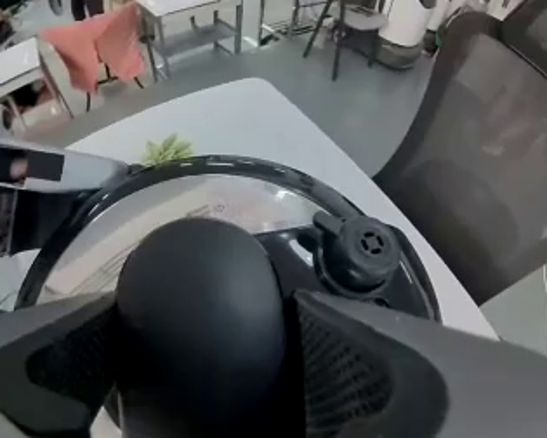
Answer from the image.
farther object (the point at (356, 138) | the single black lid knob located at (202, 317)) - The point at (356, 138).
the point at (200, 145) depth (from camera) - 0.5 meters.
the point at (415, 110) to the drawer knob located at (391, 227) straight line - Drawer knob not visible.
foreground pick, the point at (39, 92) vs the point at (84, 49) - The point at (84, 49).
